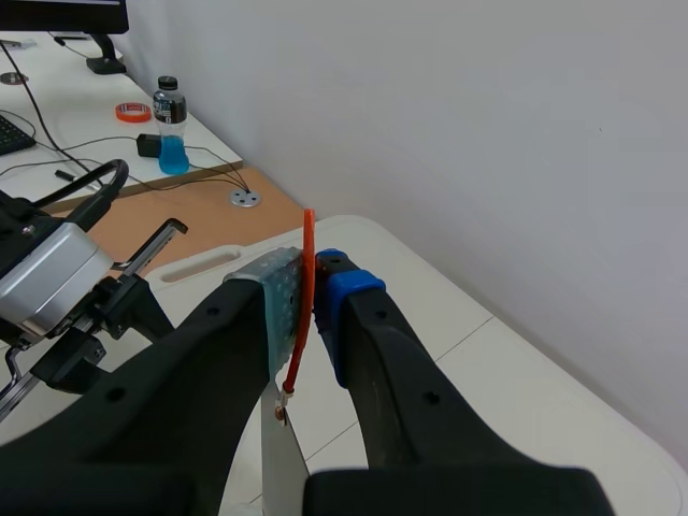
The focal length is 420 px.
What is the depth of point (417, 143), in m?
0.716
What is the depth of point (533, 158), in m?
0.582
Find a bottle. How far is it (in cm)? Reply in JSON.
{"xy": [168, 99], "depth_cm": 89.9}
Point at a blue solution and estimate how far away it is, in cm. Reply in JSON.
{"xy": [173, 160], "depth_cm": 100.1}
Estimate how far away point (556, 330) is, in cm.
64.8
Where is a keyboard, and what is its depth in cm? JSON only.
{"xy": [19, 140], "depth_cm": 96.0}
